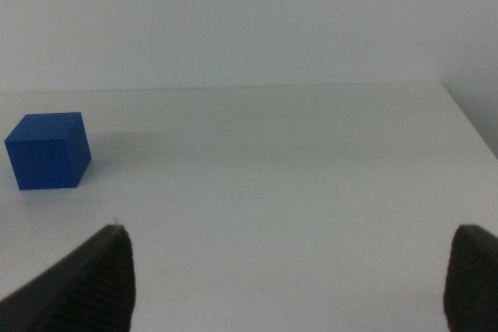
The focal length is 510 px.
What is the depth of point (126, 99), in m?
0.625
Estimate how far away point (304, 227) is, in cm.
39.9
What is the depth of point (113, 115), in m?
0.587
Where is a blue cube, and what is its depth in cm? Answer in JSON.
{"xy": [48, 148], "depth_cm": 43.6}
